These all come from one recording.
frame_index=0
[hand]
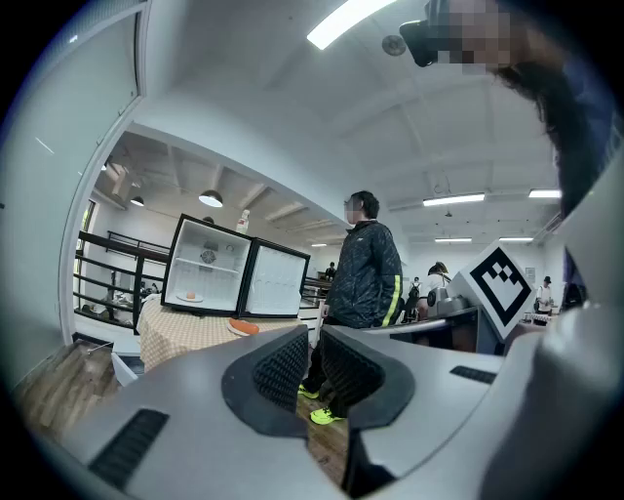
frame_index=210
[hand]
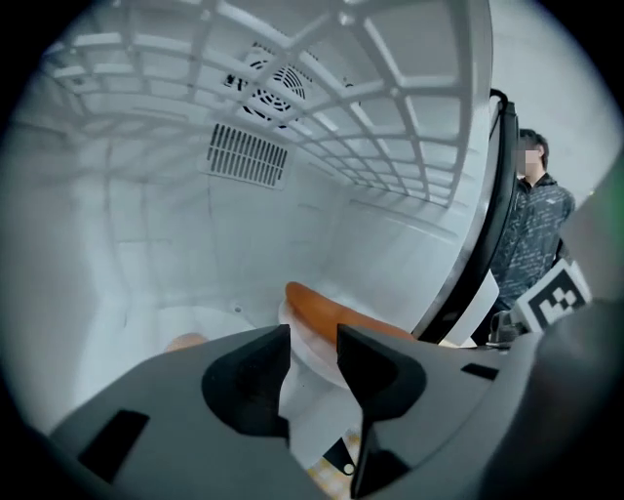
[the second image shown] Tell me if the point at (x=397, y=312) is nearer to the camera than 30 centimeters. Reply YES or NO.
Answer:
YES
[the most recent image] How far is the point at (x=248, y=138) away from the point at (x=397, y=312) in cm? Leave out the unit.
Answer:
31
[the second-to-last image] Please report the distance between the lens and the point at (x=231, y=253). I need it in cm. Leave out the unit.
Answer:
93
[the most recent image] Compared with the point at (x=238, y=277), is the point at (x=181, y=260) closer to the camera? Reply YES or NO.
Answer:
YES
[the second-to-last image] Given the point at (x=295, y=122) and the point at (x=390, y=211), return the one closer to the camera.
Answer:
point at (x=295, y=122)
